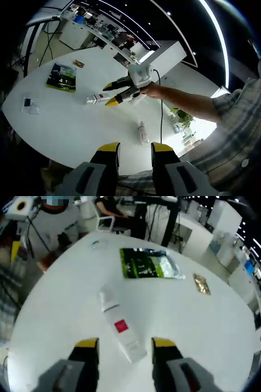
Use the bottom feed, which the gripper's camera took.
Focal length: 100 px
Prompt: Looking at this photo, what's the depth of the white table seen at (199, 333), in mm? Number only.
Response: 150

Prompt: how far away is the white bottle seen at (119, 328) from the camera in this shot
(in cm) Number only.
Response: 11.8

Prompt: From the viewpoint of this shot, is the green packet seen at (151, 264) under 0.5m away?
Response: Yes

